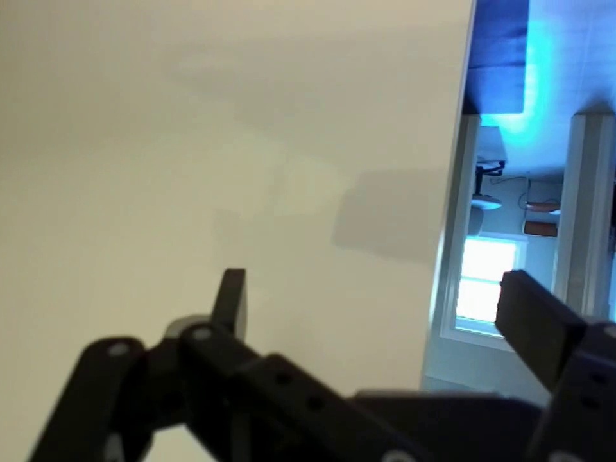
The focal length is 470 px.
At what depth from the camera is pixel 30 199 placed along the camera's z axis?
327 millimetres

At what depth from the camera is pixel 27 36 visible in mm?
360

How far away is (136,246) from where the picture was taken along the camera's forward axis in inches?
10.82

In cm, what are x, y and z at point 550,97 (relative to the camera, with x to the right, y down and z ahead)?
(185.2, -102.4, 369.8)

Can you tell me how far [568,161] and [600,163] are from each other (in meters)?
0.247

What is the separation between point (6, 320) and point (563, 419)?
348 mm

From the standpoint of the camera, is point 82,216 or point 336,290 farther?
point 82,216

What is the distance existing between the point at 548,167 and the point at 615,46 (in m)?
1.699

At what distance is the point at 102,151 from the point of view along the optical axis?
301 mm

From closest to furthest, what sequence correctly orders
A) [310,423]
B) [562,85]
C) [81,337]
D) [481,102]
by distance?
[310,423], [81,337], [562,85], [481,102]

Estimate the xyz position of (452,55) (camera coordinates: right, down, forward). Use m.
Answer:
(0.063, -0.078, 0.211)

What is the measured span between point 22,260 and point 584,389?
34.1 centimetres

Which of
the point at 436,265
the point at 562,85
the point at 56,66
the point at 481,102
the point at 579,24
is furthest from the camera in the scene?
the point at 481,102

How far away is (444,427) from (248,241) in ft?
0.542

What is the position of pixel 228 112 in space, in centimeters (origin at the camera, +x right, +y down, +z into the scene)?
(-4.5, -6.6, 26.0)

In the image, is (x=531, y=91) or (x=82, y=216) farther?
(x=531, y=91)

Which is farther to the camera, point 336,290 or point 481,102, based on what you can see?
point 481,102

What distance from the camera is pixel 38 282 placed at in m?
0.309

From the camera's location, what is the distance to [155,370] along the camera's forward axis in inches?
4.29

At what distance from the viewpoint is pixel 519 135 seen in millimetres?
4423

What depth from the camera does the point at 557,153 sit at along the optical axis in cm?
444.2

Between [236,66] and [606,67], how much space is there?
3713mm

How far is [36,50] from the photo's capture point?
0.351 meters
